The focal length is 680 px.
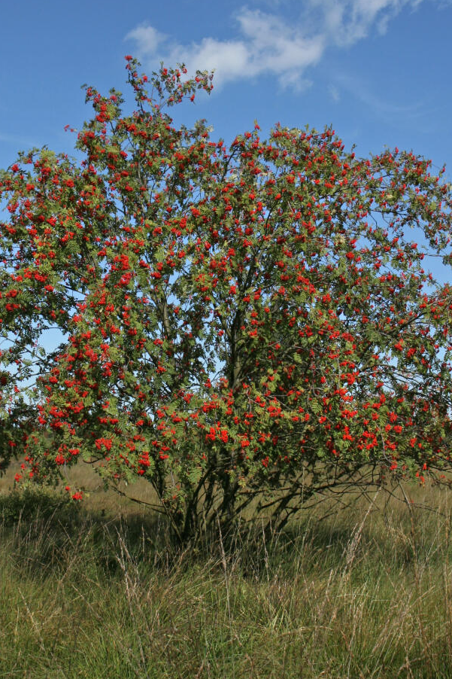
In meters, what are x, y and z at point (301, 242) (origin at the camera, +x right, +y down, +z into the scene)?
(0.70, -0.90, 6.27)

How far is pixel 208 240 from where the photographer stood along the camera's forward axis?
640 centimetres

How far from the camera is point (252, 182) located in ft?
22.3

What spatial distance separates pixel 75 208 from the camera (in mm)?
6694

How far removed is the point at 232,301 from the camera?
258 inches

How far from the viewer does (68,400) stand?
5.78 m

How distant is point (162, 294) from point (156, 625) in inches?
128

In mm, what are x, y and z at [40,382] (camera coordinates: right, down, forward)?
(-1694, 385, 6153)

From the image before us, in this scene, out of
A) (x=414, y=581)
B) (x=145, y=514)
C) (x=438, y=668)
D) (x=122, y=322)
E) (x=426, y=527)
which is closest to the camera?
(x=438, y=668)

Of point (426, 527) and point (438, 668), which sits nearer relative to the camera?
point (438, 668)

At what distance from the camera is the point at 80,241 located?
670 centimetres

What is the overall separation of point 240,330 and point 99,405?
161 centimetres

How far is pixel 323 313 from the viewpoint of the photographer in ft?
19.5

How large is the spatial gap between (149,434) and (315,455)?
5.13ft

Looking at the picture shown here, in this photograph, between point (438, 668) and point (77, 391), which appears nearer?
point (438, 668)

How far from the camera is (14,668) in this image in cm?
426

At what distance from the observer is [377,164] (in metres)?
7.41

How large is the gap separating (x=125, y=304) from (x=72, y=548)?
2872 mm

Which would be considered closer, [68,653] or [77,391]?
[68,653]

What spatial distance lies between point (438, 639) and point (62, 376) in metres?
3.61

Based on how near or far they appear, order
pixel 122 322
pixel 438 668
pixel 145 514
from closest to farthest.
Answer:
pixel 438 668
pixel 122 322
pixel 145 514

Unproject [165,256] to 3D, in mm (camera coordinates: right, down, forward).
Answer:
(-547, -757, 6113)

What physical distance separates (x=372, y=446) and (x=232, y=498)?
1.96 m
